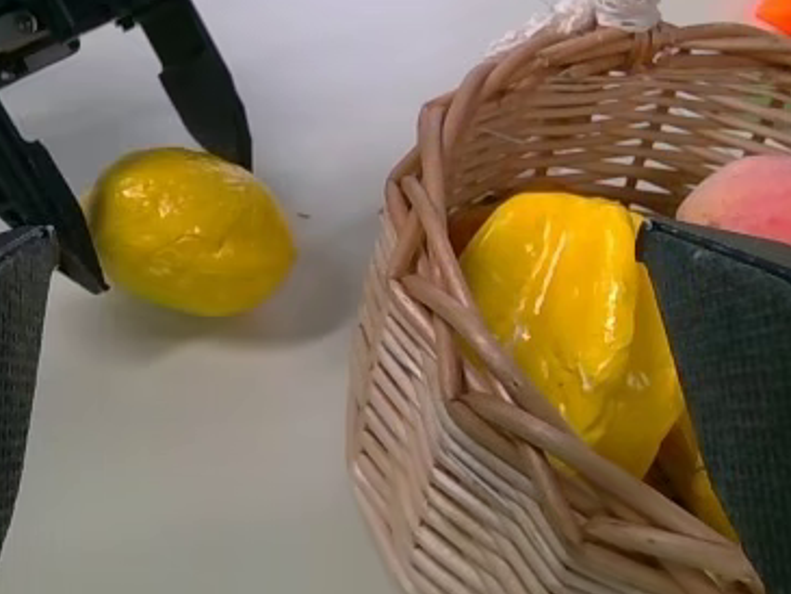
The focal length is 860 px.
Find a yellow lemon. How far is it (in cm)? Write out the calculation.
Location: (189, 233)
Edge pixels: (95, 184), (283, 278)
Span in the image = √((283 − 95)² + (278 − 184)²) = 210 px
Physical span ≈ 6.7 cm
Depth = focal length × physical span ÷ span in the image = 860 × 6.7 ÷ 210 = 27.4 cm
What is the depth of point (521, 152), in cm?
27.3
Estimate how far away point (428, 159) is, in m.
0.216
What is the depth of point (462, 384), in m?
0.176
